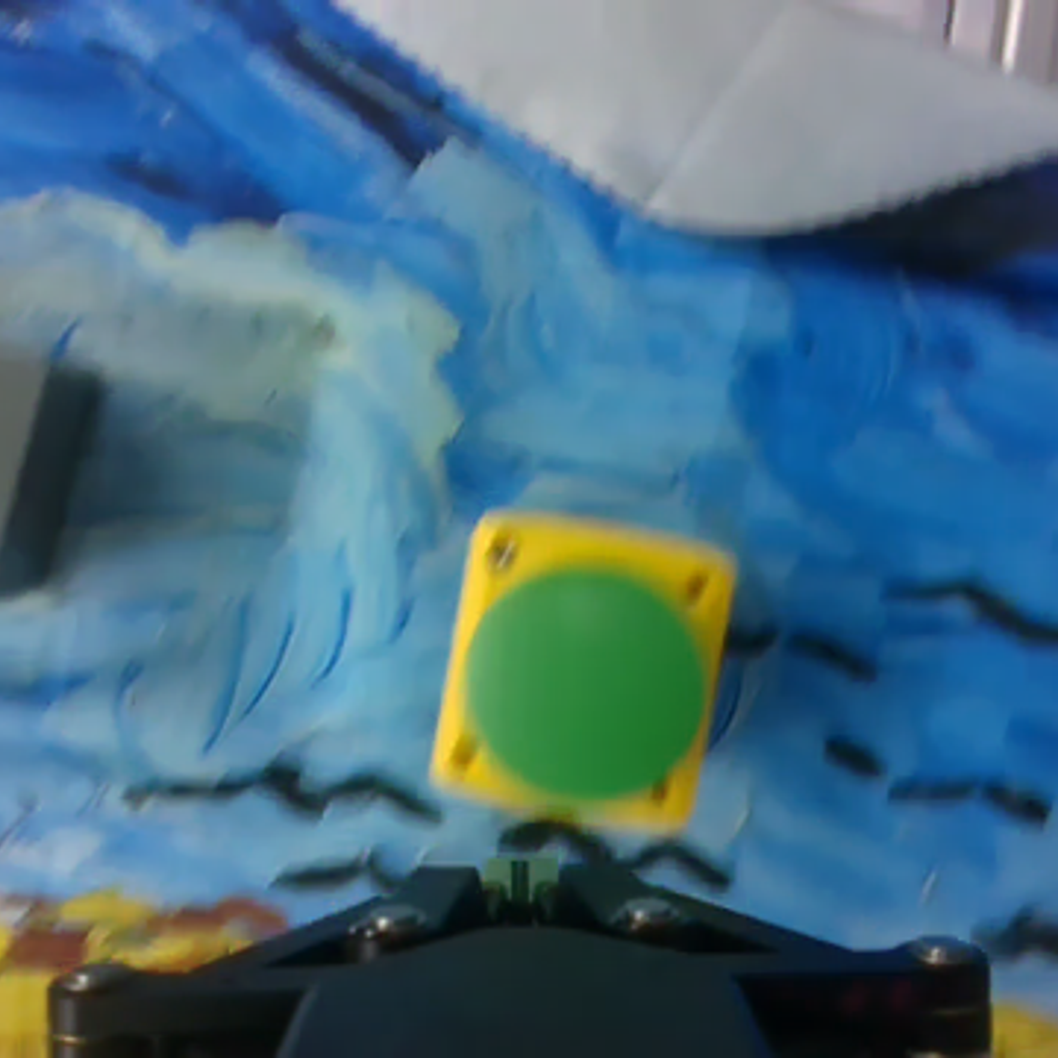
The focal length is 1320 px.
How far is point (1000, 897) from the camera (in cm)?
41.1
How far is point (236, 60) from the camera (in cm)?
40.5
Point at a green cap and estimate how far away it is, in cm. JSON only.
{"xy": [583, 674], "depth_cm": 32.5}
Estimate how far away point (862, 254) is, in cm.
40.5
